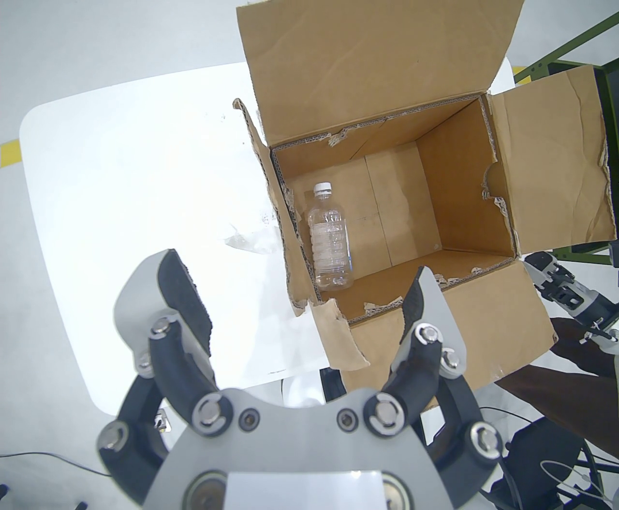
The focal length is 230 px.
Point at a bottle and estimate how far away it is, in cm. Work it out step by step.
Position in the image: (331, 238)
Edge pixels: (321, 182), (336, 290)
Span in pixels = √((336 − 321)² + (290 − 182)²) = 109 px
Actual span ≈ 18.2 cm
Depth = focal length × actual span ÷ span in pixels = 230 × 18.2 ÷ 109 = 38.4 cm
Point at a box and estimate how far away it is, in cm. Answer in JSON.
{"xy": [367, 63], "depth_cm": 21.5}
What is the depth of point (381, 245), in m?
0.45
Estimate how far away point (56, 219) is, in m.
0.38
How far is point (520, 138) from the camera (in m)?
0.28
